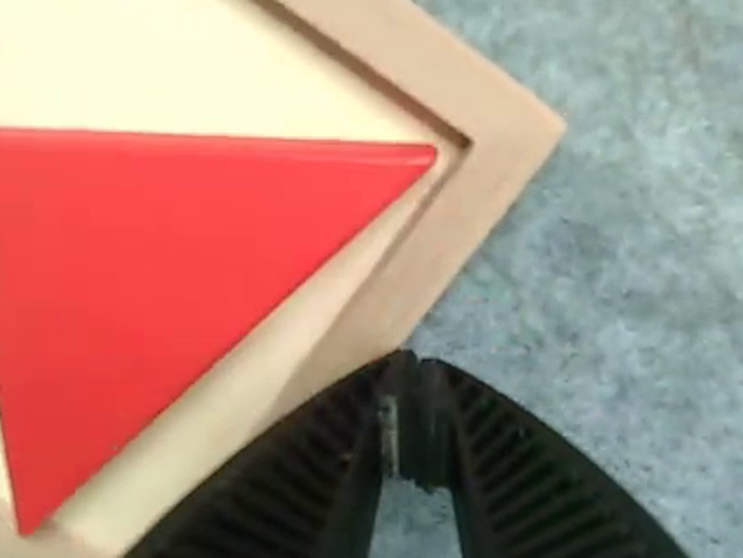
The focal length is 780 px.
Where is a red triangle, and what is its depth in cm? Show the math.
Pixel: (131, 253)
Endpoints: (36, 132), (231, 345)
Apparent span = √((231 - 36)² + (345 - 132)²) = 289 px
Actual span ≈ 4.1 cm
Distance = focal length × actual span / apparent span = 780 × 4.1 / 289 = 11.1 cm
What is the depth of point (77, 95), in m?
0.115
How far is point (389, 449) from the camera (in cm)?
11.1
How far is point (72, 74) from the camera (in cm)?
11.4
